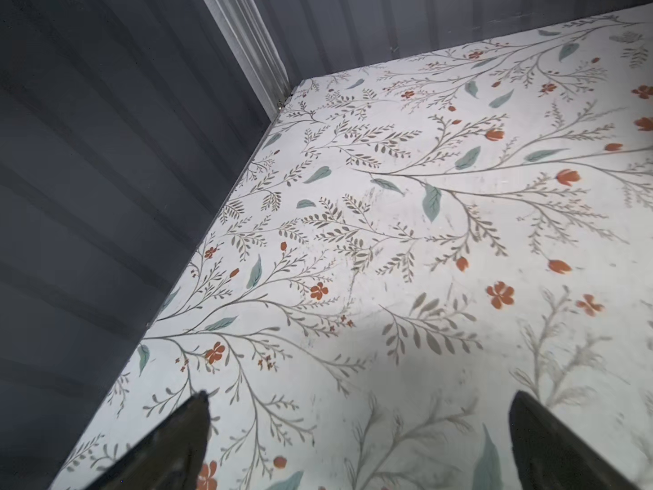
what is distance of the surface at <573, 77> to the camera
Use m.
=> 0.257 metres
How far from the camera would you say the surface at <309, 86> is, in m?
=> 0.457 metres
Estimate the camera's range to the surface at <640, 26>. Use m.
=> 0.259 metres
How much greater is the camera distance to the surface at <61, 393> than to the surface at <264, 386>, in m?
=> 0.090 metres
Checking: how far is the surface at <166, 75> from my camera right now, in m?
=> 0.380 metres
